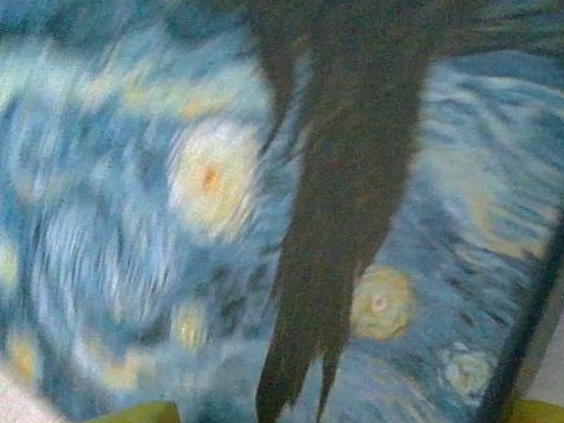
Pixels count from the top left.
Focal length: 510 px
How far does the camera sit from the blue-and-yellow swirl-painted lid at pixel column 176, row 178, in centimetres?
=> I'd estimate 10.5 centimetres.
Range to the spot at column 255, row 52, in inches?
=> It's about 3.8 inches away.
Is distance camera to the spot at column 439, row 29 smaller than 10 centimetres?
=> Yes.
